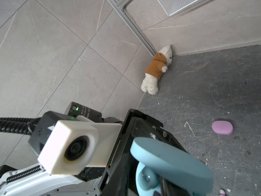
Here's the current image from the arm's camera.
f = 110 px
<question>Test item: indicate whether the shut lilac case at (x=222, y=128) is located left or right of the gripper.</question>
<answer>Right</answer>
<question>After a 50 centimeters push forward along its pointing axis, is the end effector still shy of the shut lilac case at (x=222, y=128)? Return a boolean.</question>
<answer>False</answer>
